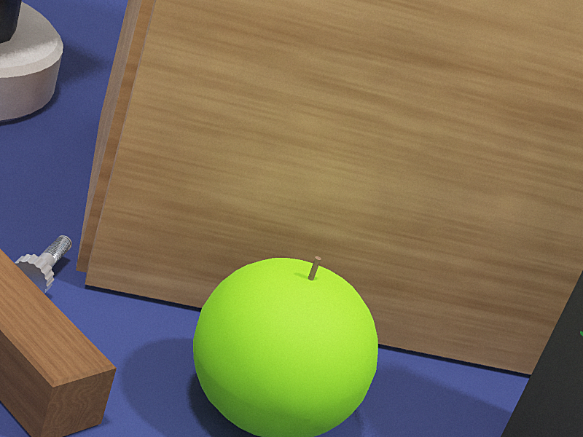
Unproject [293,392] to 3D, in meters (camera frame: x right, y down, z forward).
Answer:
(0.001, 0.067, 0.447)

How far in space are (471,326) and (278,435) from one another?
0.470 feet

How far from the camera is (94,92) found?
28.52 inches

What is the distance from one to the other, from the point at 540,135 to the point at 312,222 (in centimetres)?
10.9

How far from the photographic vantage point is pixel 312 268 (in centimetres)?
46.3

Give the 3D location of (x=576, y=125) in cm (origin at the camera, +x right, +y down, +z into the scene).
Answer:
(12.6, -4.1, 51.5)

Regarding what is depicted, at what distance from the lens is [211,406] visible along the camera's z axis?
0.493 metres

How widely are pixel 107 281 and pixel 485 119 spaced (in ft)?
0.616

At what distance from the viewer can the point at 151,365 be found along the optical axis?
1.656 ft

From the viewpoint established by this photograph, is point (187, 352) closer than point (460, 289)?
Yes

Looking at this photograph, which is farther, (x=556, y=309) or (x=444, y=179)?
(x=556, y=309)

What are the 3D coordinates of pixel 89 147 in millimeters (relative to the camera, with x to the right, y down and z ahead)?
(-115, -40, 661)

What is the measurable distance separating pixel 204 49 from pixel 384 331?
6.70 inches

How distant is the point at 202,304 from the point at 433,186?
122 millimetres

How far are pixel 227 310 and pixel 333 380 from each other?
0.050m

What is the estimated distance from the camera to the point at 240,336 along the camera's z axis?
1.477 ft

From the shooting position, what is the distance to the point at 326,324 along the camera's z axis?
1.483 feet

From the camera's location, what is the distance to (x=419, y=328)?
1.853 feet

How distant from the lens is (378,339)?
56.7cm

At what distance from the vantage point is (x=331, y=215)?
1.737ft

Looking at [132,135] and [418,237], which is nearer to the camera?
[132,135]
